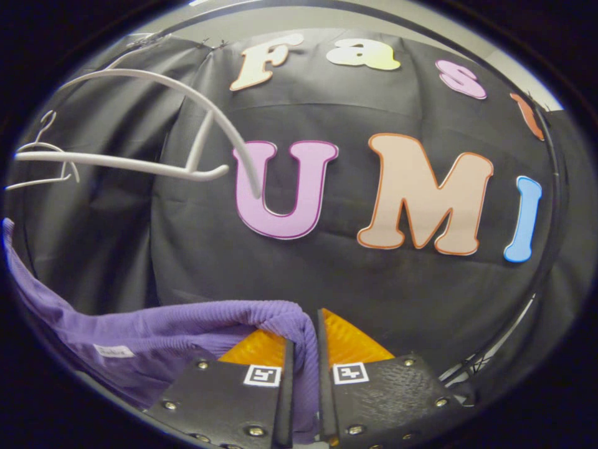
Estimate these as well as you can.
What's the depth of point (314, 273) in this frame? 50.0 cm
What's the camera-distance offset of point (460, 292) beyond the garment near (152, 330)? 28.6 cm
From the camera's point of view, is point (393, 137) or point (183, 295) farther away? point (183, 295)
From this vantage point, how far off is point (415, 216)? 40.2 cm
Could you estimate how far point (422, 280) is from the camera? 42.3 cm
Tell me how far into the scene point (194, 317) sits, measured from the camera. 11.4 cm
